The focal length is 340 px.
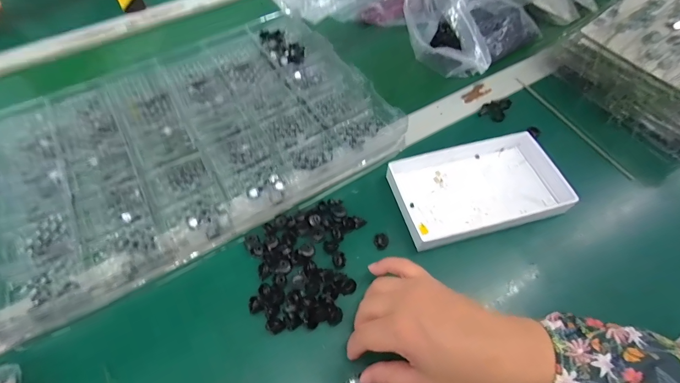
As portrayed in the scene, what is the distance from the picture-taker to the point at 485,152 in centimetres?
41.8

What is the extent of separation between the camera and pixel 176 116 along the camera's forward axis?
458 mm

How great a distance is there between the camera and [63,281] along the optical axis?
1.058 ft

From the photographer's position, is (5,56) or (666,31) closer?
(666,31)

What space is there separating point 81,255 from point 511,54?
23.85 inches

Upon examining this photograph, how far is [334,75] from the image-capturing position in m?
0.480

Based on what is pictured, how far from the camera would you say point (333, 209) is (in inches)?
14.67

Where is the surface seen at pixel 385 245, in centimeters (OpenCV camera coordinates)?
(4.6, 5.5, 35.6)

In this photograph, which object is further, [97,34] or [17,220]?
[97,34]

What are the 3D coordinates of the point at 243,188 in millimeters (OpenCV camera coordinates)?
(-107, -3, 377)

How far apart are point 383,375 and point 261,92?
373 mm

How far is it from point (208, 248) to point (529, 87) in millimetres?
467

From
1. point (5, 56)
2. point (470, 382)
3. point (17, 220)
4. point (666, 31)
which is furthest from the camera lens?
point (5, 56)

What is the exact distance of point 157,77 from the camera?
0.478 meters

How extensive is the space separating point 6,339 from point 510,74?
65.5 centimetres

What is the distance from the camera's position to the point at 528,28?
526 mm

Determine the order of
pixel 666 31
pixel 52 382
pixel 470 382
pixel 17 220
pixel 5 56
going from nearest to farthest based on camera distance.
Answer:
pixel 470 382, pixel 52 382, pixel 17 220, pixel 666 31, pixel 5 56

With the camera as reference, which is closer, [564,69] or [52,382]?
[52,382]

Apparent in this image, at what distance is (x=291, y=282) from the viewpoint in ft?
1.100

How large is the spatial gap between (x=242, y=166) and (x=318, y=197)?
0.097 m

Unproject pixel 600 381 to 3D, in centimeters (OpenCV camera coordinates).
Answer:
(16.6, 12.0, 22.3)

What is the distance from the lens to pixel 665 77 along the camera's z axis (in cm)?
40.5

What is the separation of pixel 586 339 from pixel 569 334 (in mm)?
10
